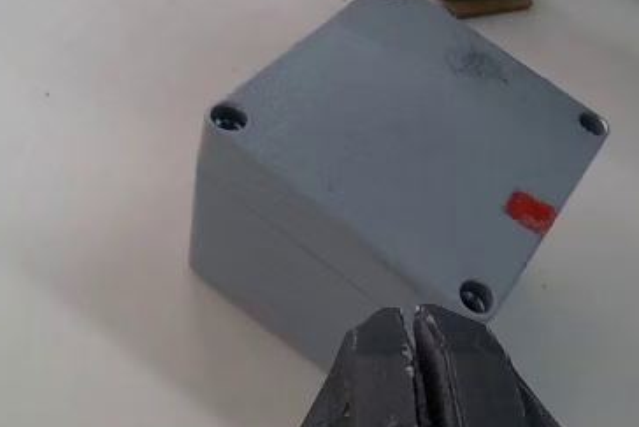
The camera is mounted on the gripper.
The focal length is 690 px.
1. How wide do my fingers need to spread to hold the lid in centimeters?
Around 7.0 cm across.
